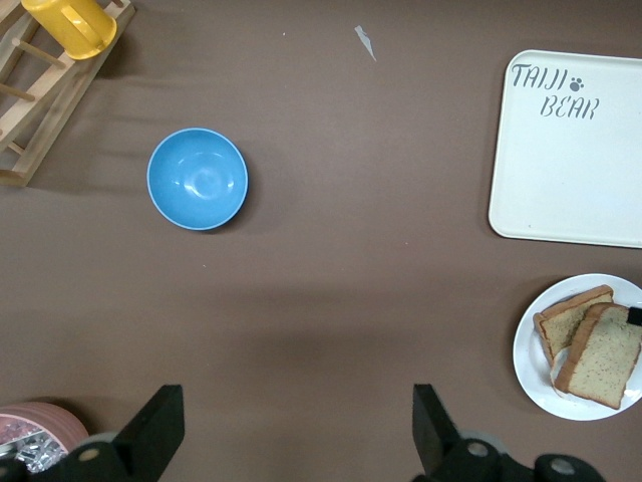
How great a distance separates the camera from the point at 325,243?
58.0 cm

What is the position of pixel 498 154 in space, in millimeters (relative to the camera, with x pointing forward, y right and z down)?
(563, 253, -133)

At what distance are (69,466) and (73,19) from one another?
533 millimetres

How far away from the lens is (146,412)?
12.6cm

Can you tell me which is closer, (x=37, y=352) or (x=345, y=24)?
(x=345, y=24)

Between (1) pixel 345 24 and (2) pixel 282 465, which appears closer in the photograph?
(1) pixel 345 24

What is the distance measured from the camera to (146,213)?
0.578 metres

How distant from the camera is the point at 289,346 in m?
0.595

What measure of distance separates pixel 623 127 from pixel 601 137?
33 mm

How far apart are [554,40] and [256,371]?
25.69 inches

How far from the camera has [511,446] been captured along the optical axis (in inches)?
23.97

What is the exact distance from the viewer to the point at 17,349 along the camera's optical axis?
600 millimetres

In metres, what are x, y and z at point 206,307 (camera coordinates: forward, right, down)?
(0.591, -0.179, 0.095)

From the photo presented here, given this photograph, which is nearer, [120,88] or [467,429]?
[120,88]

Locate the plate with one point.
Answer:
(532, 373)

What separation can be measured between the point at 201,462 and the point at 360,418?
264 mm

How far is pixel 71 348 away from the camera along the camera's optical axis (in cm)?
59.9

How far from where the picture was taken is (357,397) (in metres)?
0.602
